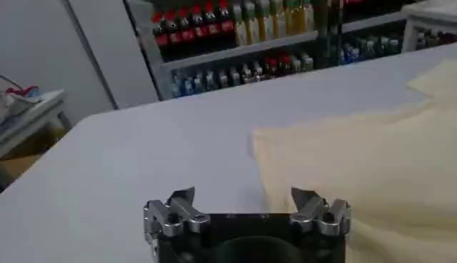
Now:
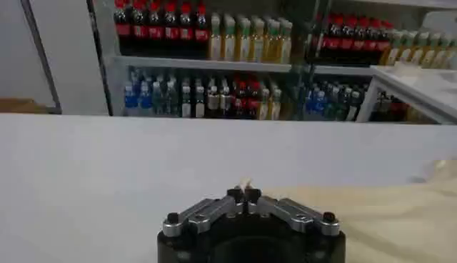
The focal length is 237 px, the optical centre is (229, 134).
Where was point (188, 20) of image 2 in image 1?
[213, 16]
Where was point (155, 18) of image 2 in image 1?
[185, 23]
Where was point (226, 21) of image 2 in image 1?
[246, 7]
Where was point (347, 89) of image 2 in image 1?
[383, 40]
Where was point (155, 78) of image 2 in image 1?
[195, 76]
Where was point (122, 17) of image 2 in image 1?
[159, 30]
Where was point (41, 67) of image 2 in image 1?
[104, 92]
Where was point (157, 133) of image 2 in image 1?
[208, 102]
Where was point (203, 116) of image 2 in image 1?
hidden
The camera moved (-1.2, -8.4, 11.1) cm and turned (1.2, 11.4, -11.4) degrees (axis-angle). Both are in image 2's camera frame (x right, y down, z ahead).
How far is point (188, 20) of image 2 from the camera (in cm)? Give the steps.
In image 1: (213, 16)
Lens distortion: small
Without the rotation = (213, 16) rotated by (-1.2, -11.4, 11.4) degrees = (189, 14)
Parallax in y = 14 - 20 = -6 px, too small to triangulate
Depth by eye ≈ 109.5 cm
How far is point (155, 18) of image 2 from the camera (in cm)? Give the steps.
In image 1: (185, 23)
Lens distortion: small
Without the rotation = (185, 23) rotated by (-1.2, -11.4, 11.4) degrees = (159, 12)
Parallax in y = 12 - 18 = -6 px, too small to triangulate
Depth by eye ≈ 107.0 cm
